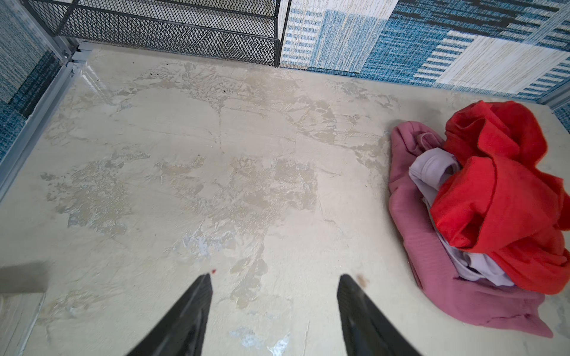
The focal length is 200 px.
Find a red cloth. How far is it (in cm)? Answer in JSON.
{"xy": [501, 206], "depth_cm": 23.2}
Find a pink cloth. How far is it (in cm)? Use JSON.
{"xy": [479, 303], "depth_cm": 27.4}
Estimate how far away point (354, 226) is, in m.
0.314
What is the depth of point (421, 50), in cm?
45.0
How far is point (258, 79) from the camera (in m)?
0.419
